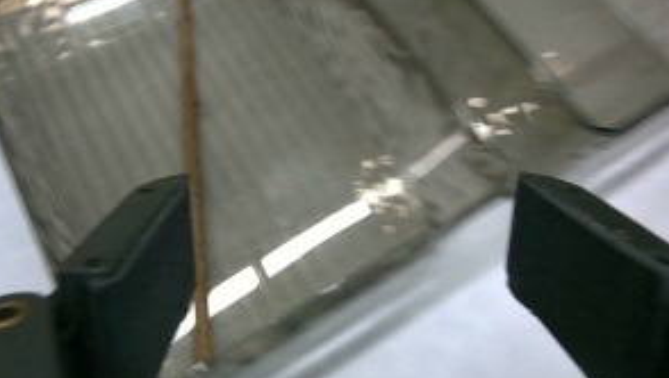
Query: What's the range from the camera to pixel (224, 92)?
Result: about 267mm
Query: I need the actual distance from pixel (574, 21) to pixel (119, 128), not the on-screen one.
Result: about 282mm
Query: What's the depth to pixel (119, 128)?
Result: about 253mm
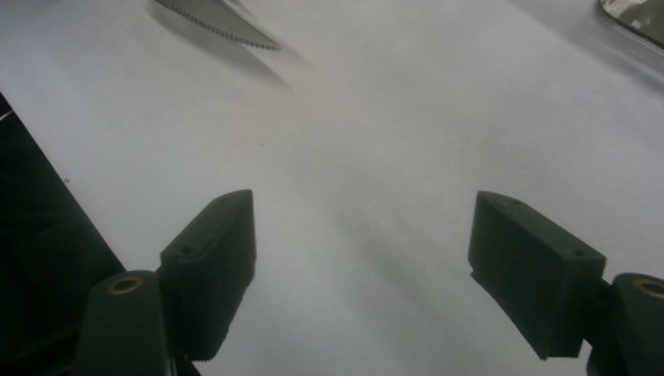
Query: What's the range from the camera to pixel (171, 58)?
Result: about 195mm
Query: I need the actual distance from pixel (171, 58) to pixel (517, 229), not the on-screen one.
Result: about 198mm
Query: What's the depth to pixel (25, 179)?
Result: about 236mm
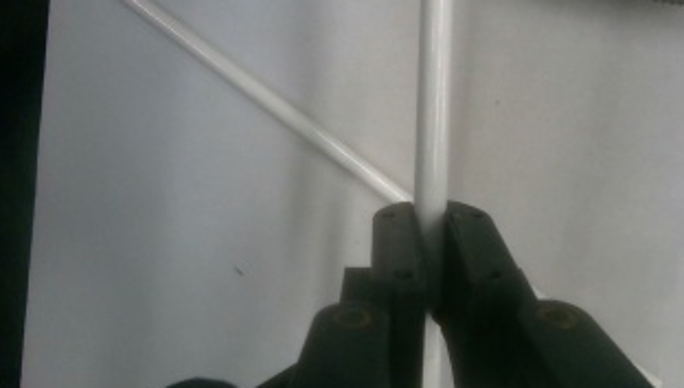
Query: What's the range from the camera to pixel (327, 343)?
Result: about 64mm
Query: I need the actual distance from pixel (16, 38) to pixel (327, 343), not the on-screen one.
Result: about 163mm
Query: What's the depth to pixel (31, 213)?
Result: about 140mm
